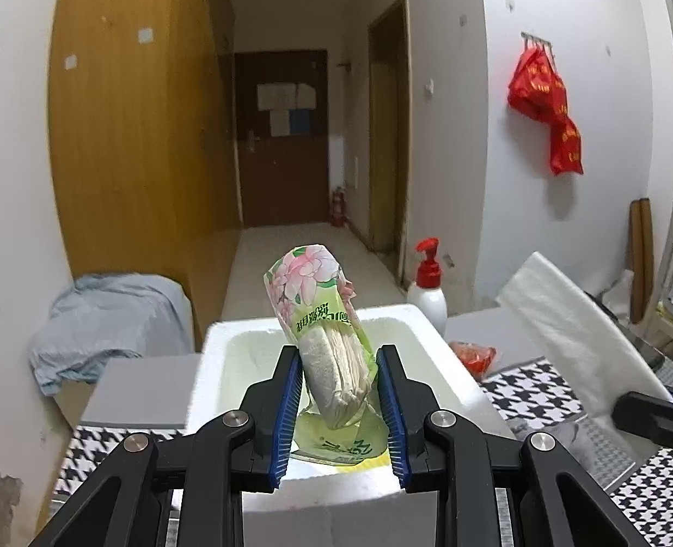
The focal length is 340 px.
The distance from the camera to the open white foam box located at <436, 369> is 21.4 centimeters.
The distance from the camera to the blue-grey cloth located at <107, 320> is 98.9 centimeters.
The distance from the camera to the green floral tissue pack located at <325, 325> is 10.9 centimeters.
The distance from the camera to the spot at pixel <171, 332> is 115.6 centimeters.
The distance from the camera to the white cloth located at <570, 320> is 11.7 centimeters.
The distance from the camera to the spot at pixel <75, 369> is 81.9 centimeters.
